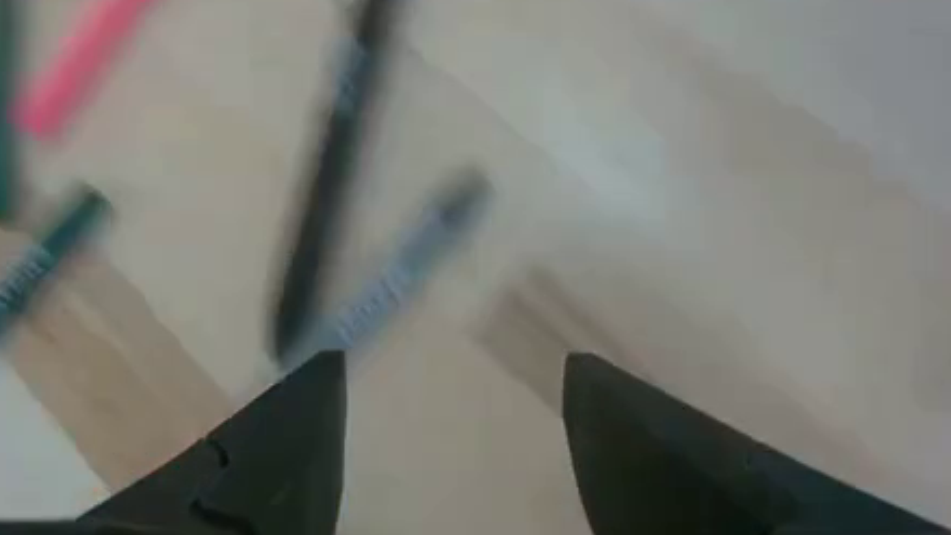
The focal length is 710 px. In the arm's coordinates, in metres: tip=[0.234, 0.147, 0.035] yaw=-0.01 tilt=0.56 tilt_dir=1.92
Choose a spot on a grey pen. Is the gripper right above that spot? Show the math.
Grey pen: pixel (401, 269)
Spot straight below the gripper: (486, 377)
Gap right in the image ≈ -0.019 m
Gap up in the image ≈ 0.026 m
Image right, in the arm's axes = (cos(yaw), sin(yaw)) = (cos(-0.01), sin(-0.01)) = (1.000, -0.010)
Image up, in the arm's axes = (-sin(yaw), cos(yaw)) = (0.010, 1.000)
Move = gap right × image right + gap up × image up = -0.019 × (1.000, -0.010) + 0.026 × (0.010, 1.000) = (-0.019, 0.026) m
Goal = tip + move = (0.234, 0.147) + (-0.019, 0.026) = (0.215, 0.173) m
Length of the move = √((-0.019)² + 0.026²) = 0.032 m
Lined up (within 0.02 m)? 0.032 ≥ 0.02, so no
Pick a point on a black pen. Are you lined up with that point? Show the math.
Black pen: pixel (341, 100)
Spot straight below the gripper: (486, 377)
Gap right in the image ≈ -0.035 m
Gap up in the image ≈ 0.069 m
Image right, in the arm's axes = (cos(yaw), sin(yaw)) = (cos(-0.01), sin(-0.01)) = (1.000, -0.010)
Image up, in the arm's axes = (-sin(yaw), cos(yaw)) = (0.010, 1.000)
Move = gap right × image right + gap up × image up = -0.035 × (1.000, -0.010) + 0.069 × (0.010, 1.000) = (-0.034, 0.069) m
Goal = tip + move = (0.234, 0.147) + (-0.034, 0.069) = (0.200, 0.216) m
Length of the move = √((-0.034)² + 0.069²) = 0.077 m
Lined up (within 0.02 m)? 0.077 ≥ 0.02, so no
